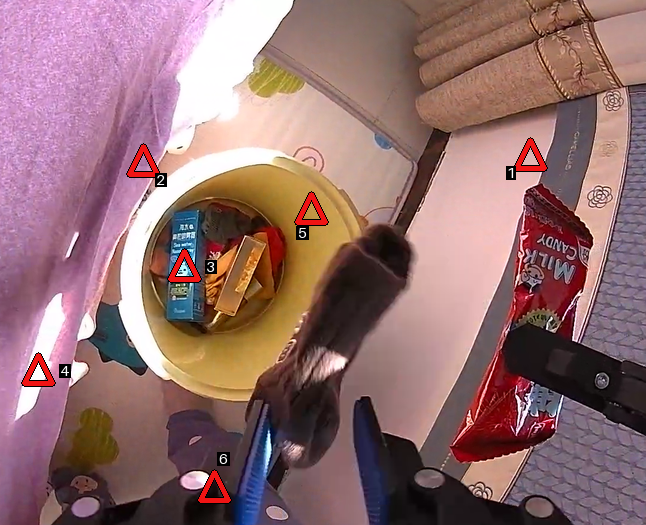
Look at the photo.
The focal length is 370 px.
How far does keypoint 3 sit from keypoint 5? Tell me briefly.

Just about 220 mm.

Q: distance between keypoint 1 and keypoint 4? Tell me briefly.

Roughly 678 mm in a straight line.

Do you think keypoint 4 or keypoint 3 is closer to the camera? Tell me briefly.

The closer one is keypoint 4.

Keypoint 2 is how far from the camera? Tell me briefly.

That's 227 mm.

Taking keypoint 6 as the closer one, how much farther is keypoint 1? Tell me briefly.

About 456 mm further away.

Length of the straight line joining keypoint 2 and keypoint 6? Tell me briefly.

Around 222 mm.

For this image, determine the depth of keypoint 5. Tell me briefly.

Keypoint 5 sits about 495 mm away.

